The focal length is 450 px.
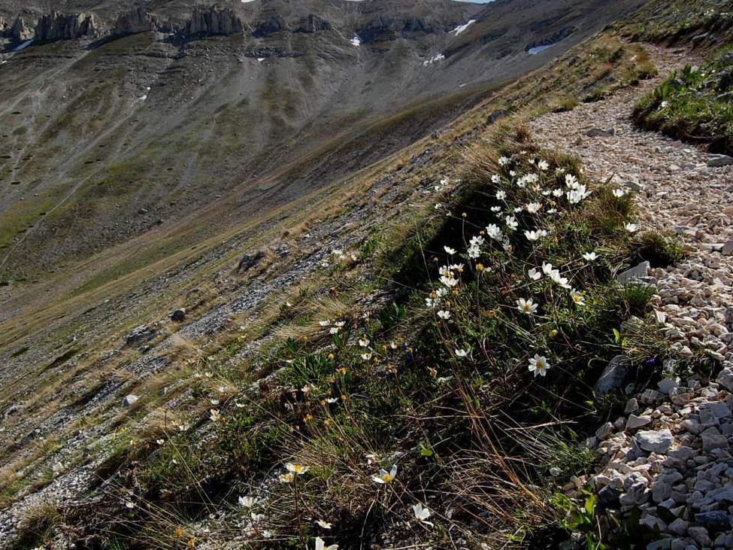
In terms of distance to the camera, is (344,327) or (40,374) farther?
(40,374)

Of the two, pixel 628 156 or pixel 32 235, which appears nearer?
pixel 628 156

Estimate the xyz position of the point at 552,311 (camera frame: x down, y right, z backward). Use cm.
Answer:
(32, 162, -382)

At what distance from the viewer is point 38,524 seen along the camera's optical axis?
5938 mm

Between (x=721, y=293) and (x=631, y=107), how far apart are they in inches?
422

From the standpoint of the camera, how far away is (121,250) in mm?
71974

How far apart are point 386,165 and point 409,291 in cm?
2659

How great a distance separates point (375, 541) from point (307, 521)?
62 cm

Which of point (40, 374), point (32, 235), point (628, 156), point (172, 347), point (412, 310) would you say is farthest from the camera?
point (32, 235)

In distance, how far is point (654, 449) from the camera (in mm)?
2562

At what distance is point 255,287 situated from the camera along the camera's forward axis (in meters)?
14.6

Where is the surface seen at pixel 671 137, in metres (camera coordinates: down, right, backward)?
(-2.72, 6.03, -8.61)

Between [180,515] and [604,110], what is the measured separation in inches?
577

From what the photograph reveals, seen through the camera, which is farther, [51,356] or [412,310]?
[51,356]

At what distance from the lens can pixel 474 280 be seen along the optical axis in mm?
5358

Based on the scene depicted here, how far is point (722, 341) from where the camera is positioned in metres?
2.98

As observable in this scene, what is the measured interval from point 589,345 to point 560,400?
24.0 inches

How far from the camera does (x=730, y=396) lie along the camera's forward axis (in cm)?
265

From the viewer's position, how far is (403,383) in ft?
14.8

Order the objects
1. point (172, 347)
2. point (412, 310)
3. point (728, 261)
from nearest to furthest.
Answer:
point (728, 261) → point (412, 310) → point (172, 347)

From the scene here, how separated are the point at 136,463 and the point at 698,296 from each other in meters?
6.58

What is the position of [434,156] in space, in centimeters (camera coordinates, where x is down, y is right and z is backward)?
(-523, 301, -1970)

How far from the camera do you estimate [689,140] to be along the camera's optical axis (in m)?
7.89
